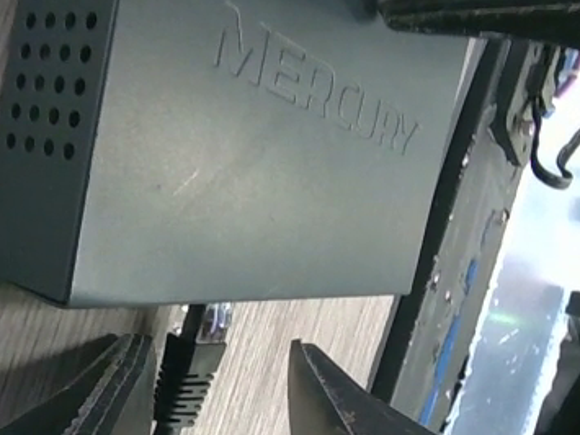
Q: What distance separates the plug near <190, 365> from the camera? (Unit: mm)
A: Approx. 143 mm.
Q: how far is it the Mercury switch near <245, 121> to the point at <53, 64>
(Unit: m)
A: Approx. 0.040 m.
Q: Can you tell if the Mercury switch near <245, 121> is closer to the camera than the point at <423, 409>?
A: Yes.
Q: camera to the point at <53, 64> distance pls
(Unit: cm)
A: Approx. 10.0 cm.
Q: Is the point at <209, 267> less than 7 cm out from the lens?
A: No.
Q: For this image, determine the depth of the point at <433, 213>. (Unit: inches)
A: Approx. 13.4 in.
